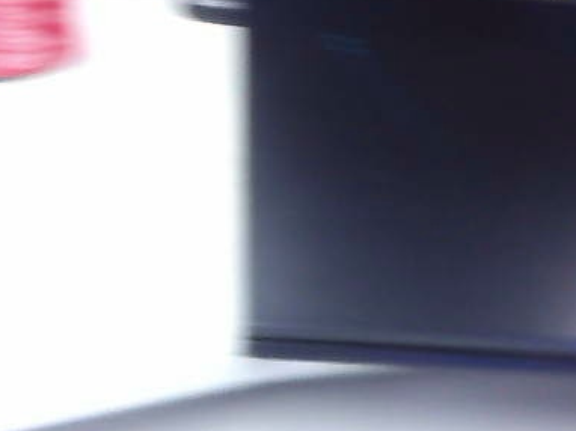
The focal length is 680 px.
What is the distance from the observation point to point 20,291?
0.618 ft

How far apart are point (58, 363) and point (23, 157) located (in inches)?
3.12

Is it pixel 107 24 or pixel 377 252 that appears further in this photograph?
pixel 107 24

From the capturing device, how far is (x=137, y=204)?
0.698ft

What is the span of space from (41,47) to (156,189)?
6.3 cm

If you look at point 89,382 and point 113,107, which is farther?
point 113,107

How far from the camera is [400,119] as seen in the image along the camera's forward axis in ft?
0.830

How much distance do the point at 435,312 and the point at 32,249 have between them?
0.375 feet

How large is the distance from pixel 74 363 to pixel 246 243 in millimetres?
55

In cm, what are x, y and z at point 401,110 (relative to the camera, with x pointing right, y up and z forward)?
(4.3, 4.0, 25.8)

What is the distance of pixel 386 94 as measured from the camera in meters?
0.267

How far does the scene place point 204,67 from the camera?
0.281m

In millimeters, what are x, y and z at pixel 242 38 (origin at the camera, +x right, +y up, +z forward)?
(-20, 77, 294)

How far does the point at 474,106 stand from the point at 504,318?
0.362ft

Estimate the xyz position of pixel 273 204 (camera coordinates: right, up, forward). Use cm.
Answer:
(-0.4, 0.3, 20.9)

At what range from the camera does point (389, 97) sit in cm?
26.5

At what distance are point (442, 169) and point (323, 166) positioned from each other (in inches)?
1.61

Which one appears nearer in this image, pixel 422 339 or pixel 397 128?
pixel 422 339

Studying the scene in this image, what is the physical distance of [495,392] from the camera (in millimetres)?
257

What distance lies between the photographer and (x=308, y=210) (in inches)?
8.22

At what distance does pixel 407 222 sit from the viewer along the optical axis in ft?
0.685
